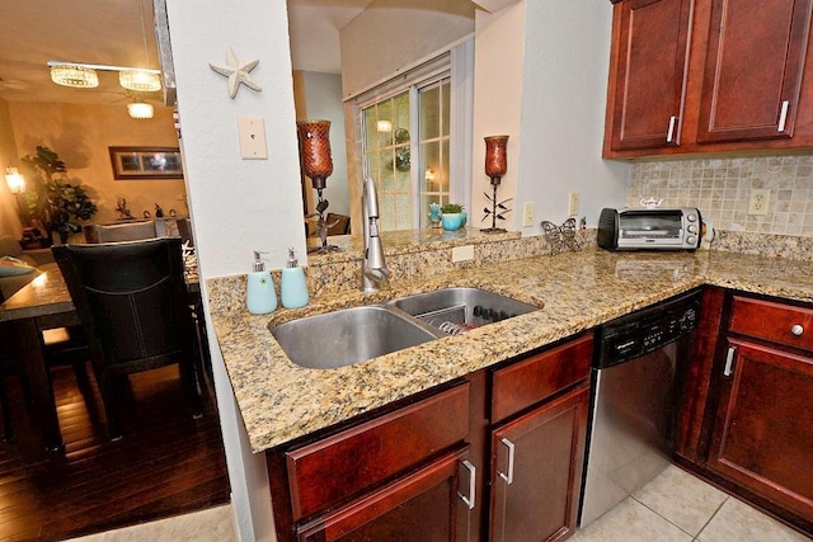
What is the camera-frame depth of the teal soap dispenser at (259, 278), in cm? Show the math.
Edges: (260, 251), (260, 315)
Real size across the line of sight ≈ 18.2 cm
Size in pixels = 315 − 251 = 64 px
Focal length ≈ 380 px
Depth = focal length × real size ÷ size in pixels = 380 × 18.2 ÷ 64 = 108.1 cm
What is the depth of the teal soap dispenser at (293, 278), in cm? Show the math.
Edges: (293, 249), (293, 309)
Real size across the line of sight ≈ 17.9 cm
Size in pixels = 309 − 249 = 60 px
Depth = focal length × real size ÷ size in pixels = 380 × 17.9 ÷ 60 = 113.4 cm
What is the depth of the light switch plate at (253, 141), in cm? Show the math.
Edges: (251, 117), (254, 160)
Real size across the line of sight ≈ 12.1 cm
Size in pixels = √((254 − 251)² + (160 − 117)²) = 43 px
Depth = focal length × real size ÷ size in pixels = 380 × 12.1 ÷ 43 = 106.9 cm
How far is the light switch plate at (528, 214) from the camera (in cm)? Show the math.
Edges: (529, 202), (528, 227)
Real size across the line of sight ≈ 11.6 cm
Size in pixels = √((529 − 528)² + (227 − 202)²) = 25 px
Depth = focal length × real size ÷ size in pixels = 380 × 11.6 ÷ 25 = 176.3 cm
